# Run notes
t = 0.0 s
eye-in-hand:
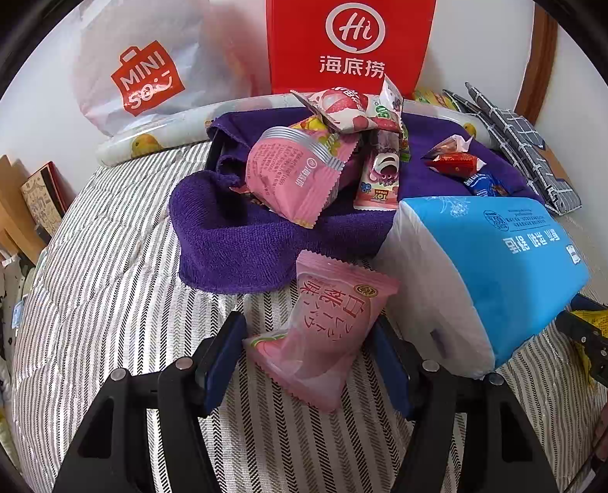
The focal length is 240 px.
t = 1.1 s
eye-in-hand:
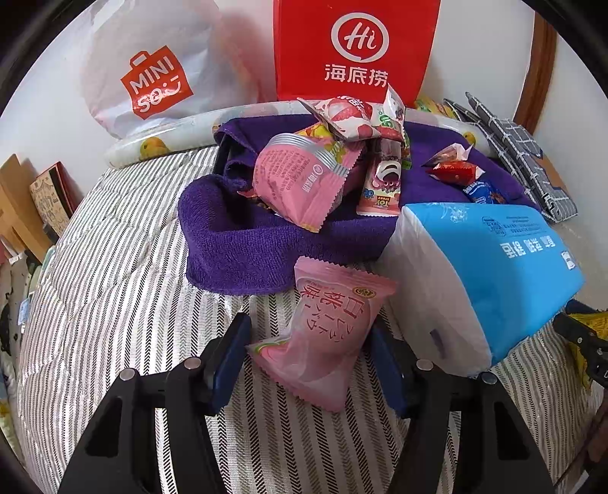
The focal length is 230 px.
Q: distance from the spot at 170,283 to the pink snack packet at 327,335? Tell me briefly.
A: Around 4.3 inches.
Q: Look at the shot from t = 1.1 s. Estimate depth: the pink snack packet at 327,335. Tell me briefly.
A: The camera is 3.8 inches from the pink snack packet at 327,335.
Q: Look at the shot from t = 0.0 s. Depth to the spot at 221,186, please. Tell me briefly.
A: 6.0 inches from the camera.
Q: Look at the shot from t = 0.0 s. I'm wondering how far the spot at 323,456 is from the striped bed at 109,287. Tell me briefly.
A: That's roughly 6.8 inches.
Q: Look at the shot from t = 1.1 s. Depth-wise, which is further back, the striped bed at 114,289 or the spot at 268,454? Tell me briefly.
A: The striped bed at 114,289 is the farther one.
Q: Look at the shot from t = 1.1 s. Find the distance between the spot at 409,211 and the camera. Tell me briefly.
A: About 4.2 inches from the camera.
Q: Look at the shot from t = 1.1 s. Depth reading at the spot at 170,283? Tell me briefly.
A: The camera is 5.4 inches from the spot at 170,283.
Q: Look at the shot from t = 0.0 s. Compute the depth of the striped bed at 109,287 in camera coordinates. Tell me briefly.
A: 5.1 inches.
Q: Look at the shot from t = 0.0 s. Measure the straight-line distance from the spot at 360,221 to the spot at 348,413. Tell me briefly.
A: It comes to 3.8 inches.
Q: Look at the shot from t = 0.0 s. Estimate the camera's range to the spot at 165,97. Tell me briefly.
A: It's 8.8 inches away.
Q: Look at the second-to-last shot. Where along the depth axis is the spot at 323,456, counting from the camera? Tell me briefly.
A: It's about 3.0 inches away.
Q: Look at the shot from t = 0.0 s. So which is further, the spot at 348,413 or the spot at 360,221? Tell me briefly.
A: The spot at 360,221 lies farther out.
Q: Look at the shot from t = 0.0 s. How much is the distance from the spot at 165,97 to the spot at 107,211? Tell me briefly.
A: About 6.3 inches, straight-line.
